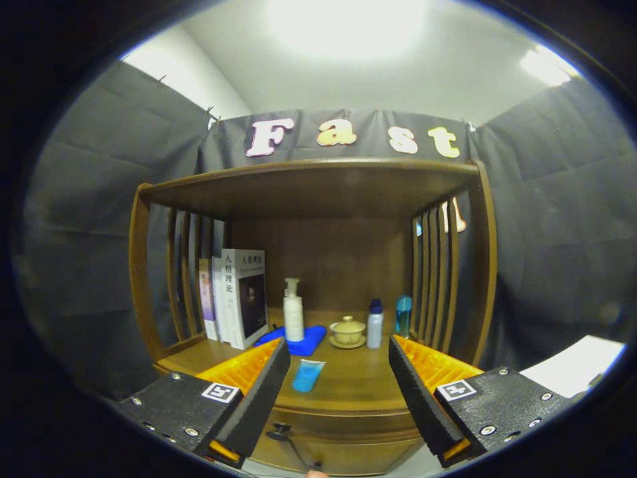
Q: What is the distance between the camera and point column 511, row 269? (Unit: centimetres)
A: around 69.3 cm
Q: what depth is point column 437, row 326 at
(Unit: centimetres)
A: around 31.8 cm
Q: Point column 511, row 269 to point column 441, row 299, how far? (Unit: centimetres)
A: around 76.5 cm
Q: Compared with point column 492, row 307, is point column 441, row 299 farther from the camera?
A: yes
